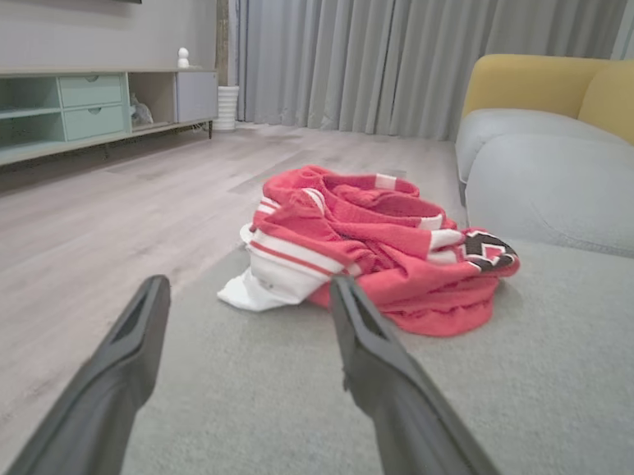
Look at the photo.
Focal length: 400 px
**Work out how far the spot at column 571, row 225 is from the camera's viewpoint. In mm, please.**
Roughly 707 mm.

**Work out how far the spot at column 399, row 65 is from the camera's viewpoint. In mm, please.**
Roughly 3634 mm.

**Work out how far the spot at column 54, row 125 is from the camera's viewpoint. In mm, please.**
Roughly 1744 mm.

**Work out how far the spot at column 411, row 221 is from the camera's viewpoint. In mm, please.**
Roughly 345 mm.

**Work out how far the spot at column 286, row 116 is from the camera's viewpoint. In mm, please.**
Roughly 3981 mm.

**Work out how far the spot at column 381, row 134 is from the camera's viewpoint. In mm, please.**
Roughly 3840 mm.

